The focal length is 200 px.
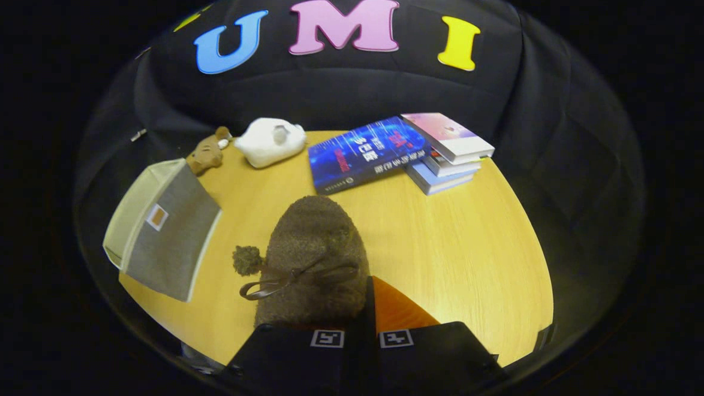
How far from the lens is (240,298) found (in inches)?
10.05

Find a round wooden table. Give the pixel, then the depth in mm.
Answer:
[454,241], 314 mm

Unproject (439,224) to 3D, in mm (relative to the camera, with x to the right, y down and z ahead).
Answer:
(166, 59, 344)

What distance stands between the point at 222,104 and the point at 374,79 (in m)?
0.613

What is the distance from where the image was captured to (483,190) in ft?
1.330

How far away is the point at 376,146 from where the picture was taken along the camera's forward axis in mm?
425

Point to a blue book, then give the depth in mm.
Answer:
(367,153), 415 mm

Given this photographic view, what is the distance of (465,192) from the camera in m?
0.405

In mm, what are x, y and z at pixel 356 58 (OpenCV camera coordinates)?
(5, -522, 485)

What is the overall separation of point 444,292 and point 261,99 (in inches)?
33.15

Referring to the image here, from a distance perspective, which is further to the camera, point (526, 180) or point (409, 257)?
point (526, 180)

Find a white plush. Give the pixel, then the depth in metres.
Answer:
[271, 141], 0.448 metres

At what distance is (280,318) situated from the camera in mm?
83

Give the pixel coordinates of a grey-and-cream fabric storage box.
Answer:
(164, 228)

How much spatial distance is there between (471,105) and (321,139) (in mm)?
608

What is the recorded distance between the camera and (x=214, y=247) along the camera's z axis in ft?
1.075

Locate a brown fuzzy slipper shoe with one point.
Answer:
(317, 259)

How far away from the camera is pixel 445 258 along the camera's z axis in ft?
0.959

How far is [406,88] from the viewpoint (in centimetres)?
57.3

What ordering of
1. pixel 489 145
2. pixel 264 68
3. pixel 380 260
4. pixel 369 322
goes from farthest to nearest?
pixel 264 68, pixel 489 145, pixel 380 260, pixel 369 322

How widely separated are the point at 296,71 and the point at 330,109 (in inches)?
8.31

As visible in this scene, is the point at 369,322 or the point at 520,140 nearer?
the point at 369,322

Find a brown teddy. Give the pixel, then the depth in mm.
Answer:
[207,153], 504 mm
